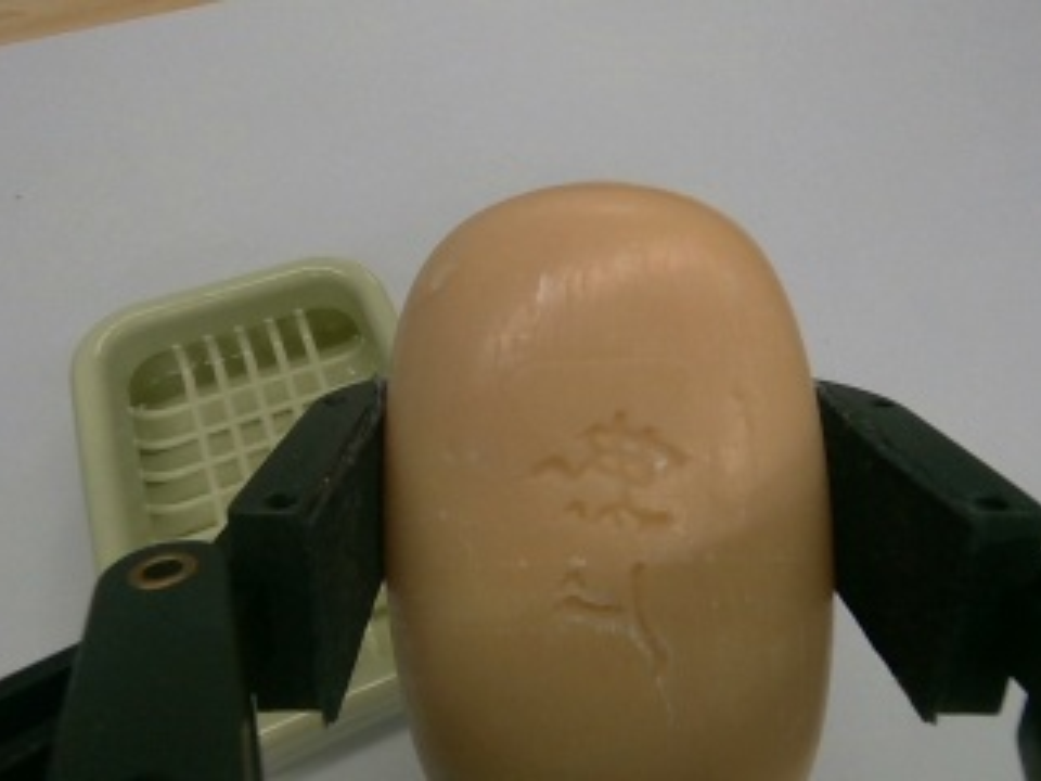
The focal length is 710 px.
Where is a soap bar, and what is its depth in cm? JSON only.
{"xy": [606, 499], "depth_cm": 7.5}
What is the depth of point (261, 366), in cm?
20.4
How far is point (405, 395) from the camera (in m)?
0.085
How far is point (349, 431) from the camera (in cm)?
8.3
